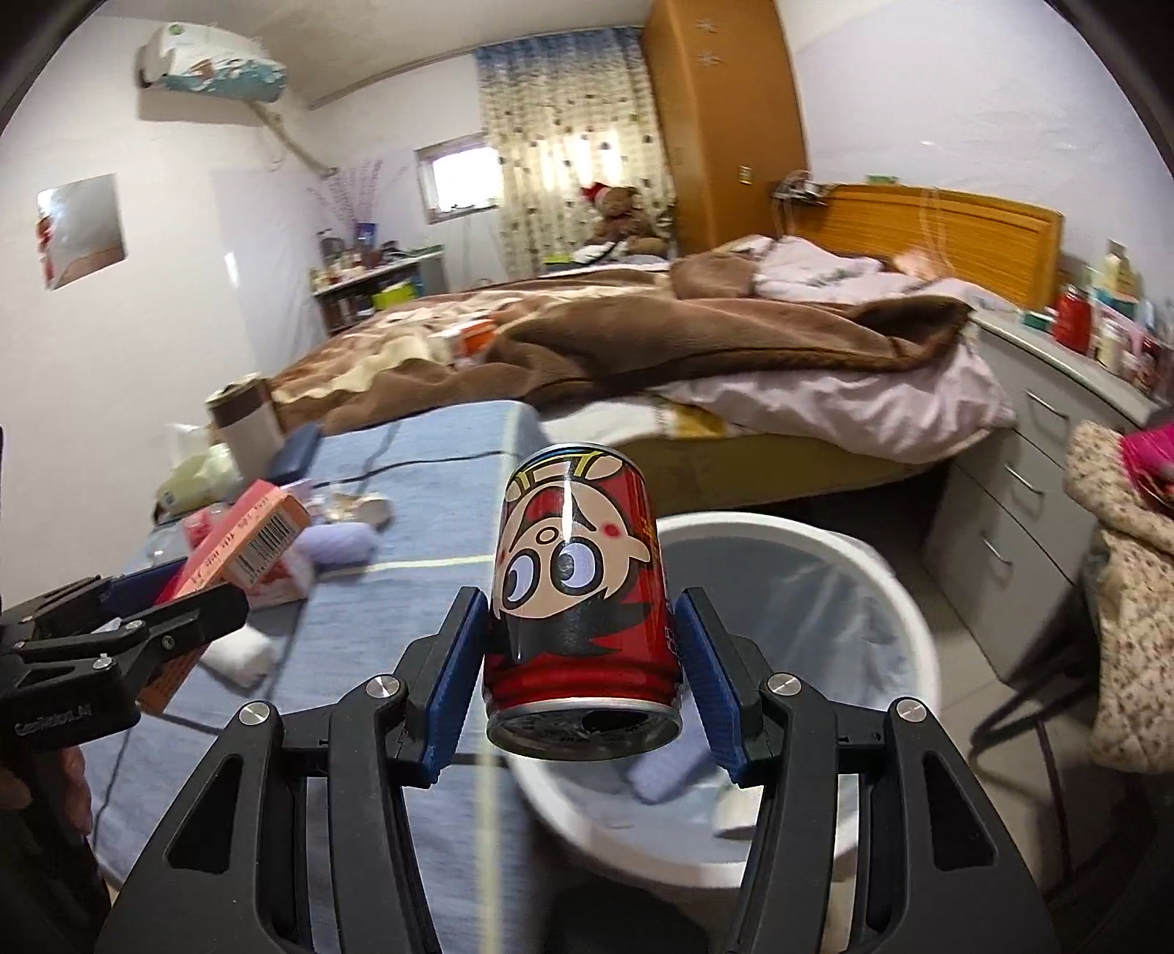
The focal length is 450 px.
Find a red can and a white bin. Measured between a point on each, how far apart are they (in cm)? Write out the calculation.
Red can: at (580, 595), depth ~ 10.0 cm
White bin: at (903, 601), depth ~ 20.7 cm
Offset across the image ~ 19.4 cm
Depth offset = 20.7 - 10.0 = 10.7 cm
Distance = sqrt(offset across the image**2 + depth offset**2) = sqrt(19.4**2 + 10.7**2) = 22.2 cm
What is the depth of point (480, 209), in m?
2.31
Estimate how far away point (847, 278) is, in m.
1.08
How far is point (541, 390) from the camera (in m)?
0.74
